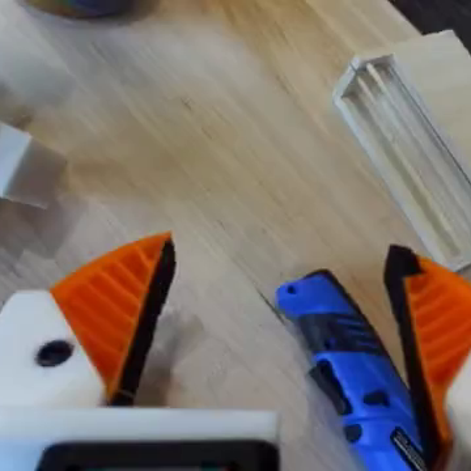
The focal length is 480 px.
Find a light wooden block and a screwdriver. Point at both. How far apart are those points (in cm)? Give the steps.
Light wooden block: at (450, 144), depth ≈ 37.3 cm
Screwdriver: at (355, 373), depth ≈ 29.5 cm
Gap across the image ≈ 17.8 cm
Depth gap = 37.3 - 29.5 = 7.8 cm
Distance = √(gap across the image² + depth gap²) = √(17.8² + 7.8²) = 19.4 cm
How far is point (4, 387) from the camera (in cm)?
10.3
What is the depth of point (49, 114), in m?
0.347
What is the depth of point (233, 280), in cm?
33.5
